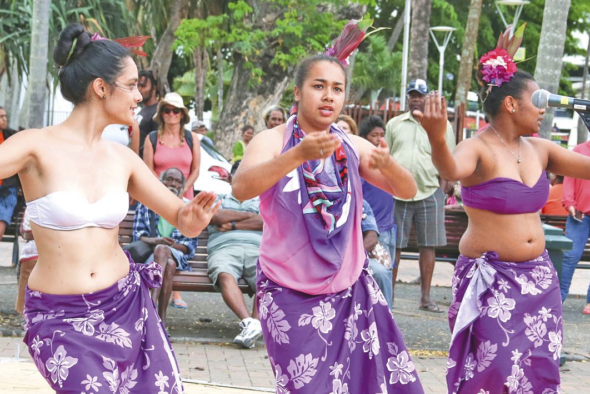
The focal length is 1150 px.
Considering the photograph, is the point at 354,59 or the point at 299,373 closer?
the point at 299,373

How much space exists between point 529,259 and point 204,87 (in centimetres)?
2862

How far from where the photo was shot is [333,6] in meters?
18.1

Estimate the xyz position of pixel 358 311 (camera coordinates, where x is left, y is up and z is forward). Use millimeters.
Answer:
(-259, -465, 4697)

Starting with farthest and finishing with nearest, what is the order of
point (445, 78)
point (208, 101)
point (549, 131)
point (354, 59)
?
1. point (208, 101)
2. point (445, 78)
3. point (354, 59)
4. point (549, 131)

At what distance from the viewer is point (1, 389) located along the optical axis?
695 cm

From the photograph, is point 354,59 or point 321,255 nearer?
point 321,255

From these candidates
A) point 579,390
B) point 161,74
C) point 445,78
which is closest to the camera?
point 579,390

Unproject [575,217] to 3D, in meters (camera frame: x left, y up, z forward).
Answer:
(-3.01, -0.22, 12.50)

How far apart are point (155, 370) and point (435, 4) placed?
38500 mm

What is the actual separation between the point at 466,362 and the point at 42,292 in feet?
8.04

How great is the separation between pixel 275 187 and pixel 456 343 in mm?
1468

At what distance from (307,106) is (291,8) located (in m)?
13.8

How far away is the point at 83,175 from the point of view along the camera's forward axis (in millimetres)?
3871

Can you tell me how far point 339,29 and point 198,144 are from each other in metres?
9.10

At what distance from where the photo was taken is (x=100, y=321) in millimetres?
3763

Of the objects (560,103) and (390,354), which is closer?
(560,103)

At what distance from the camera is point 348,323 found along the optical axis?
15.3 ft

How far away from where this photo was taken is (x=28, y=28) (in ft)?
83.4

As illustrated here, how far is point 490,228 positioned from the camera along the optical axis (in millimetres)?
5626

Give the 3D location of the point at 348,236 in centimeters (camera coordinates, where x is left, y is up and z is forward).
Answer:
(-21, -16, 468)

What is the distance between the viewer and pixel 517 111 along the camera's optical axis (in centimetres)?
557

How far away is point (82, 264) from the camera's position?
3.82 m
